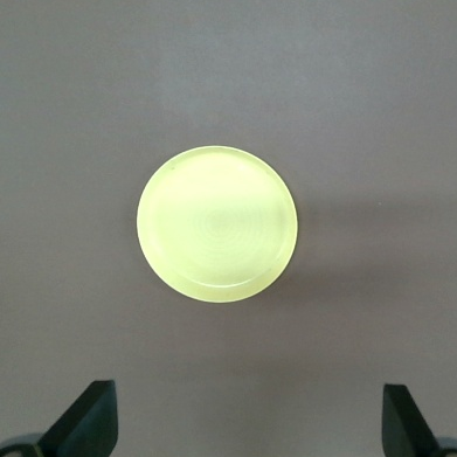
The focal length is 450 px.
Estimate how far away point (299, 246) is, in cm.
54.4
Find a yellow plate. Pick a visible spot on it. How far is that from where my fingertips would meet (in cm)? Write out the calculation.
Where the fingertips would meet: pixel (253, 393), depth ~ 16.4 cm
Yellow plate: pixel (216, 212), depth ~ 53.4 cm
Ahead = object depth - fingertip depth = 53.4 - 16.4 = 37.0 cm
Right of the fingertips ~ -6.8 cm
Down from the fingertips ~ -7.9 cm
Straight-line distance = sqrt(ahead**2 + right**2 + down**2) = sqrt(37.0**2 + (-6.8)**2 + (-7.9)**2) = 38.4 cm
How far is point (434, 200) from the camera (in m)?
0.530
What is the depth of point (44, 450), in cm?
11.3
